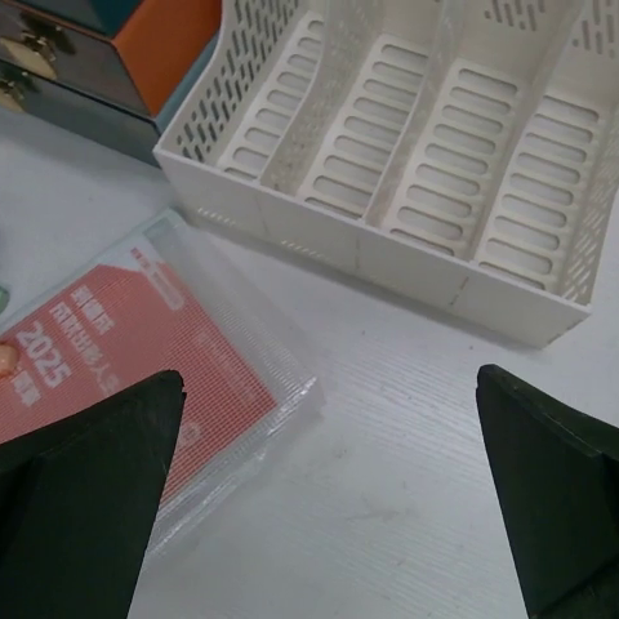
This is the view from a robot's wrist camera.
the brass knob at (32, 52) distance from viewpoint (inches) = 13.4
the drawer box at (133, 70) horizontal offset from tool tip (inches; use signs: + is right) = -5.3
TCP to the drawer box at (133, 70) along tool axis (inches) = 10.2
